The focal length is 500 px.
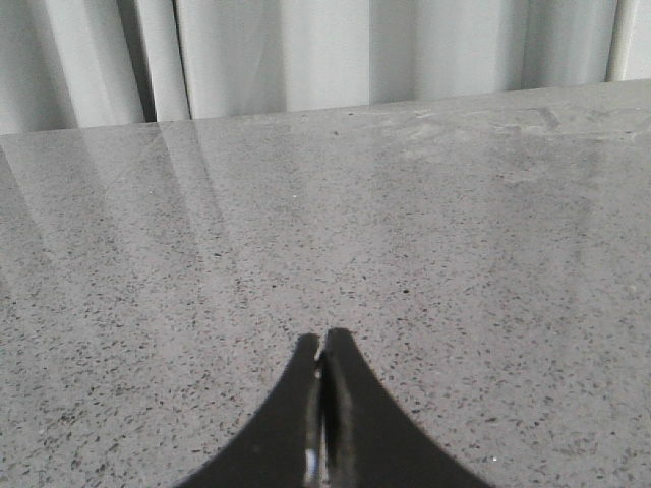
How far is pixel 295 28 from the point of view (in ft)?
1.977

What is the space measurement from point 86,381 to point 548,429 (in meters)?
0.196

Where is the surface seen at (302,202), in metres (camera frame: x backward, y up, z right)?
(-0.387, 0.023, -0.015)

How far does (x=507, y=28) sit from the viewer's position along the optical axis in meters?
0.606

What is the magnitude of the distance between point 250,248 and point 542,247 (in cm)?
18.0

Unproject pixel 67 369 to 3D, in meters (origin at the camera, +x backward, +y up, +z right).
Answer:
(-0.238, -0.065, -0.120)

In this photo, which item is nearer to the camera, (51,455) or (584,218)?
(51,455)

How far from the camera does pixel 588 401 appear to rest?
197 mm

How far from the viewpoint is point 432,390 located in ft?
0.684

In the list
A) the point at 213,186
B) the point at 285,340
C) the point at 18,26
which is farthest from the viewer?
the point at 18,26

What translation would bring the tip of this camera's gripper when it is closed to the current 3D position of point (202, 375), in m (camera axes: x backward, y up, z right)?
(-0.111, -0.033, -0.057)

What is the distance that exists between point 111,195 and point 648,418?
40.2cm

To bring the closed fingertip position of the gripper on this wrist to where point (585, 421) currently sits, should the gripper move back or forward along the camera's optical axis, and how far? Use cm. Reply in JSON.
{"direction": "forward", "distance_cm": 7.2}

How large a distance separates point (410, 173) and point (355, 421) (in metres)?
0.361

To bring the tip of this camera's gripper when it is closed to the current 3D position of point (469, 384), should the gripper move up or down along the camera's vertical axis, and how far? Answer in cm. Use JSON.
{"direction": "down", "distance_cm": 3.2}

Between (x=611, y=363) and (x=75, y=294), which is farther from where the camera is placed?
(x=75, y=294)

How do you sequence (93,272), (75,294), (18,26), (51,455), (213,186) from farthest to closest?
(18,26) > (213,186) > (93,272) > (75,294) > (51,455)

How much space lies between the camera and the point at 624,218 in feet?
1.060

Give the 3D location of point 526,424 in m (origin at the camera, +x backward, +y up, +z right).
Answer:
(-0.190, -0.072, 0.077)

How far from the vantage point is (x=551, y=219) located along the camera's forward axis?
33.0cm

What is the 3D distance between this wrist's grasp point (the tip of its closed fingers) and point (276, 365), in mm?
119

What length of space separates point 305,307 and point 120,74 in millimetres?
486

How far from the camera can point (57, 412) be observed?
0.215 metres

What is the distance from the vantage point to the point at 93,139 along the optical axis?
58.8 cm

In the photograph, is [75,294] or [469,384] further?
[75,294]

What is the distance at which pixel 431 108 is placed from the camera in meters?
0.599

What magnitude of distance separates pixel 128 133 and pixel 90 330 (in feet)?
1.296
